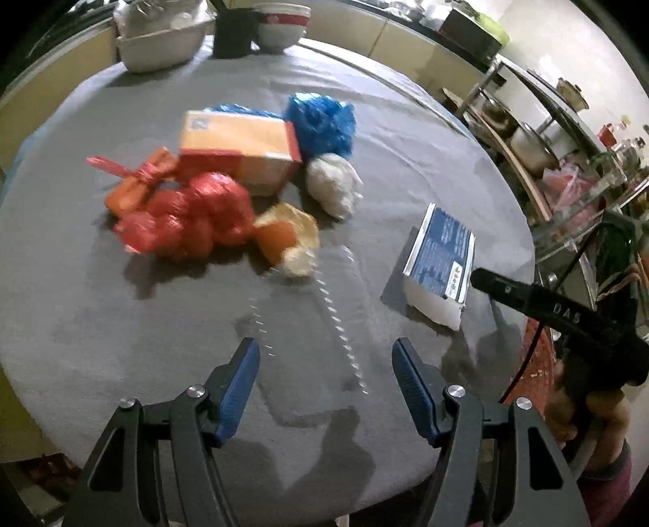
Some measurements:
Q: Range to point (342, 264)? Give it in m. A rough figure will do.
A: It's about 0.18 metres away.
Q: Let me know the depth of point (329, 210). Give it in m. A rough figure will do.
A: Approximately 0.19 metres.
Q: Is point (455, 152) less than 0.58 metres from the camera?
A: Yes
